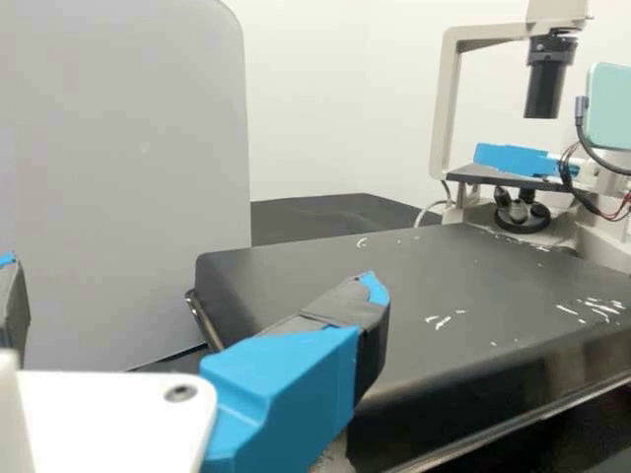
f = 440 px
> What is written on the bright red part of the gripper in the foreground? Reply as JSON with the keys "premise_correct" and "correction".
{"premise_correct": false, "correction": "The brightly coloured part of the gripper is blue, not red, and no writing is visible on it."}
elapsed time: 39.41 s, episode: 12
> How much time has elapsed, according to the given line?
39.41 s
> From this vantage point, how far off is the spot at (336, 186)? Report lengths in mm. Roughly is fine.
1492
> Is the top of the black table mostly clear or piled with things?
The top of the black table is mostly clear.
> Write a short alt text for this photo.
A blue and black gripper reaches over a scuffed black table with a pale-framed microscope-like device at the far end.
